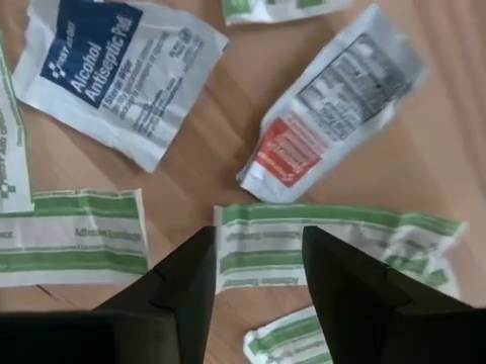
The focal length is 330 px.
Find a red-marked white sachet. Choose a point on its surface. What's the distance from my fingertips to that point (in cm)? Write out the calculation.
Where the fingertips would meet: pixel (265, 238), depth: about 10.9 cm
Red-marked white sachet: pixel (333, 101), depth: about 9.9 cm
Forward = object depth - fingertip depth = 9.9 - 10.9 = -1.0 cm
Right of the fingertips: about 2.0 cm
Down from the fingertips: about -4.3 cm
Distance = sqrt(forward^2 + right^2 + down^2) = sqrt((-1.0)^2 + 2.0^2 + (-4.3)^2) = 4.8 cm
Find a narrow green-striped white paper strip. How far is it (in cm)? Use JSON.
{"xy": [358, 234], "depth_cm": 11.9}
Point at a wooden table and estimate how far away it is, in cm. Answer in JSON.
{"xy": [196, 152], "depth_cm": 10.7}
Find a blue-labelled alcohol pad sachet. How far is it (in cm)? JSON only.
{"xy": [114, 70], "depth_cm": 9.4}
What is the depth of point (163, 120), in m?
0.100
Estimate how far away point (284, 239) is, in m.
0.120
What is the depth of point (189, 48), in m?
0.092
